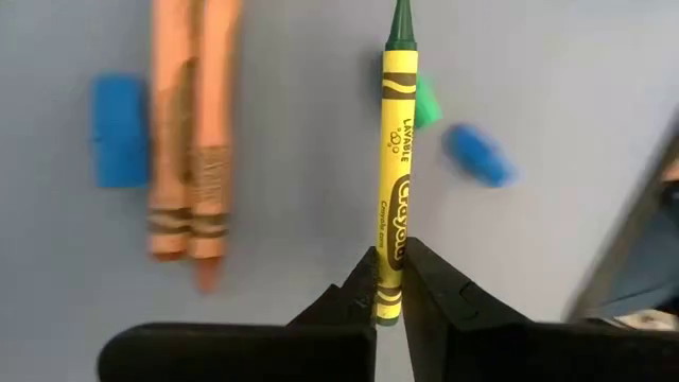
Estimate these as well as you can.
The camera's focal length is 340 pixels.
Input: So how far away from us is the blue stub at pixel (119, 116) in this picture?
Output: Around 7.7 centimetres
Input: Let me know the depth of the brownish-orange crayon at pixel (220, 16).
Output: Around 7.8 centimetres
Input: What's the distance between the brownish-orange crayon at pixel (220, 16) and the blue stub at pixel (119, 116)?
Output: Around 3.2 centimetres
